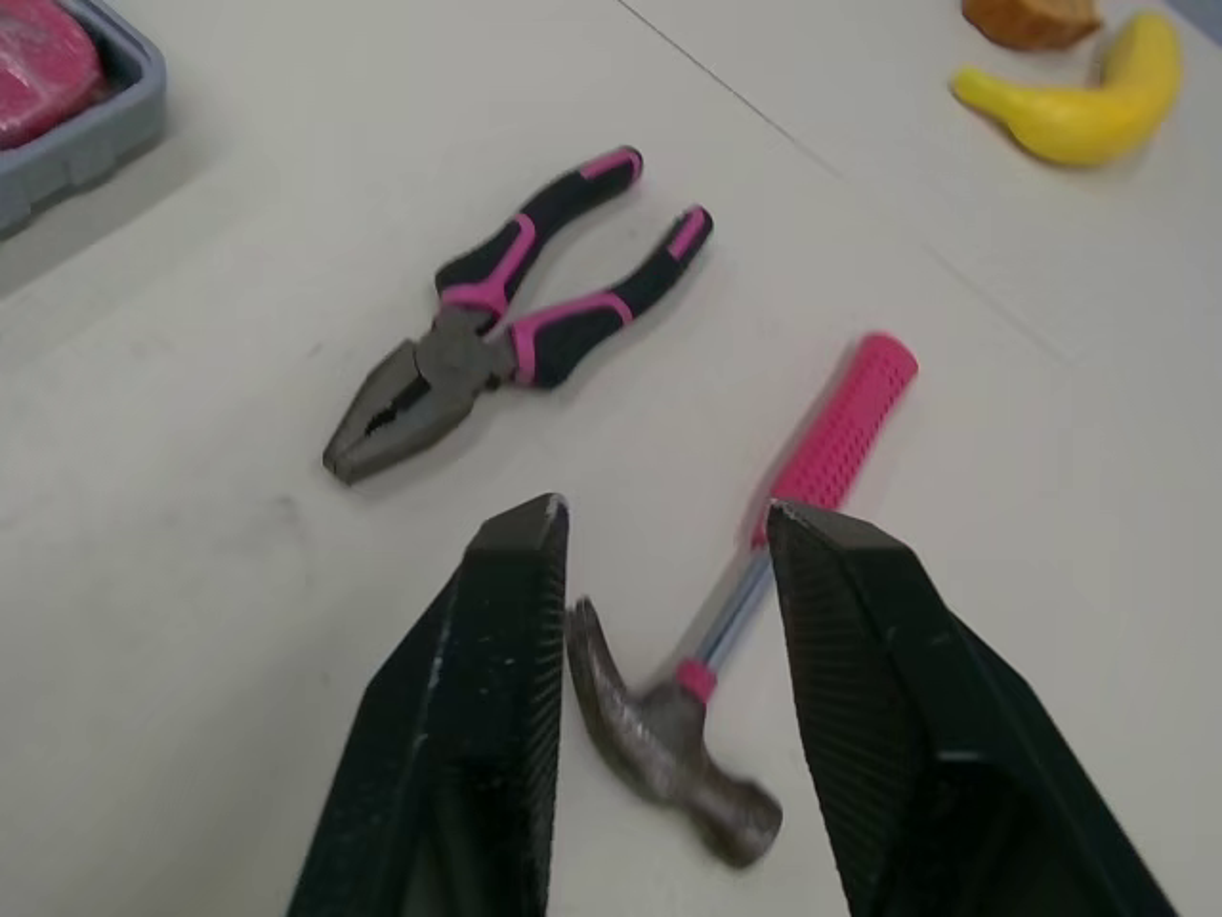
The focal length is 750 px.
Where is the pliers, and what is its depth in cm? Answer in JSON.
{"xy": [422, 390], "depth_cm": 19.9}
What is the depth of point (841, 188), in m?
0.317
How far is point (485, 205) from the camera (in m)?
0.247
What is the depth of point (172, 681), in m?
0.166
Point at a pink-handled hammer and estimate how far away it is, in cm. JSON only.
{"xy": [652, 734], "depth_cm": 18.0}
